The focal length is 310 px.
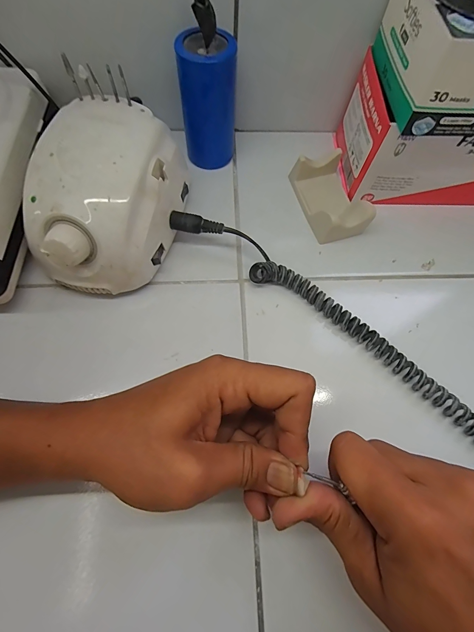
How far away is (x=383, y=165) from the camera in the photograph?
274 millimetres

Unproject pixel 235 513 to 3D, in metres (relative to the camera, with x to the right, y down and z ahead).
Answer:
(-0.001, 0.136, 0.214)

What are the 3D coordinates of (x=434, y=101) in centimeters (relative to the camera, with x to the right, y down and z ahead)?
(13.4, -14.5, 21.1)

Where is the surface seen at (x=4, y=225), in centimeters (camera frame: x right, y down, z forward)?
(-17.4, -6.8, 23.3)

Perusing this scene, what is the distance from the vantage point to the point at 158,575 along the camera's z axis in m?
0.198

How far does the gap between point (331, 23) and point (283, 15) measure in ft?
0.147

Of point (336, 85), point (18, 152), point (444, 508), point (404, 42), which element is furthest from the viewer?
point (336, 85)

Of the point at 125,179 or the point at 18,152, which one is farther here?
the point at 18,152

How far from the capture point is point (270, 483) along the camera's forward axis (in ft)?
0.559

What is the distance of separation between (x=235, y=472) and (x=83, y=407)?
0.311 ft

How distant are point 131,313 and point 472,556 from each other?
265 millimetres

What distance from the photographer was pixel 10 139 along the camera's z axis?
243 millimetres

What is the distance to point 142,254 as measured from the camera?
246mm

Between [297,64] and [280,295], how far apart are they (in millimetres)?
225

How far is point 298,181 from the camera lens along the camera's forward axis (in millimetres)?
318

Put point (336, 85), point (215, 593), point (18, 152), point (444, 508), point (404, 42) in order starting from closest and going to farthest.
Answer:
point (444, 508) < point (215, 593) < point (404, 42) < point (18, 152) < point (336, 85)

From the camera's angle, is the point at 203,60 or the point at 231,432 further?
the point at 203,60

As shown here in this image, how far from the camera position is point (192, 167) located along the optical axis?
30.3 cm

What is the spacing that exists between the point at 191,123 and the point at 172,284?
15.3 centimetres

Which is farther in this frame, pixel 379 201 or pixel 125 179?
pixel 379 201

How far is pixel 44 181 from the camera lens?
0.217m

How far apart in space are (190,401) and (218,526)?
4.16 inches

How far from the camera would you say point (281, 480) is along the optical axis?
0.167 meters
